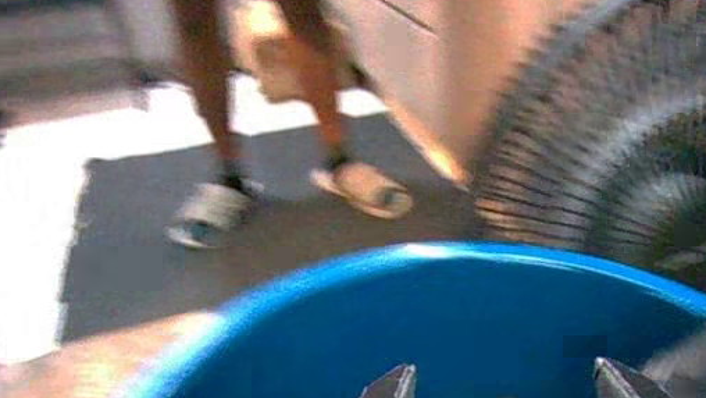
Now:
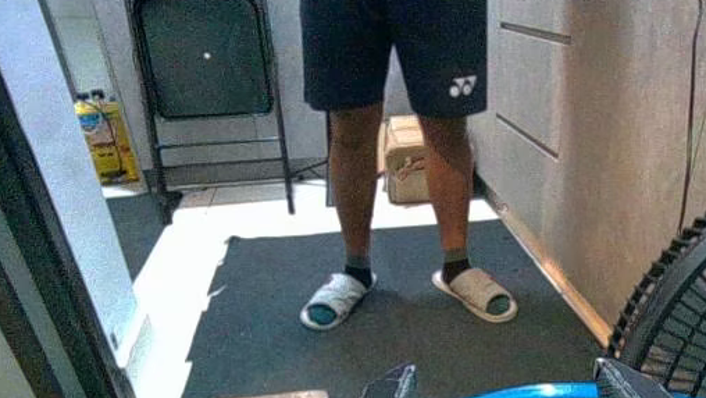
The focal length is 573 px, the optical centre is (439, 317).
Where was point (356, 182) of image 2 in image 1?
[211, 78]
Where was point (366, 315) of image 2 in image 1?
[250, 226]
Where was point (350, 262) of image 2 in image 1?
[226, 172]
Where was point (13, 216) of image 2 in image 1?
out of view
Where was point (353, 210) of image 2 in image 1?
[215, 111]
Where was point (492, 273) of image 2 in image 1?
[379, 167]
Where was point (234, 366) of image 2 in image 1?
[108, 300]
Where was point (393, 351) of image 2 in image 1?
[283, 259]
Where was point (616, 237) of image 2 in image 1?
hidden
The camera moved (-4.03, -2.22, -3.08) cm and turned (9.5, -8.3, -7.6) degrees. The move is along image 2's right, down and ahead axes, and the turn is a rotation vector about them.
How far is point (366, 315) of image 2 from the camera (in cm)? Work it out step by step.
Match in image 1: (250, 226)
Lens distortion: small
With the camera's turn undone = (250, 226) rotated by (-9.5, 8.3, 7.6) degrees = (347, 306)
Disparity in x = 347 − 366 = -19 px
Pixels from centre = 347 − 439 = -92 px
Depth = (focal length × move right − pixels from centre × move ahead) ÷ disparity = (573 × (-4.03) − (-92) × (-3.08)) ÷ (-19) = (-2309.19 − 283.36) ÷ (-19) = -2592.55 ÷ (-19) = 136.5 cm
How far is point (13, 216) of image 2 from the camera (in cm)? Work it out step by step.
Match in image 1: out of view, so can't triangulate
Depth ≈ 81.4 cm
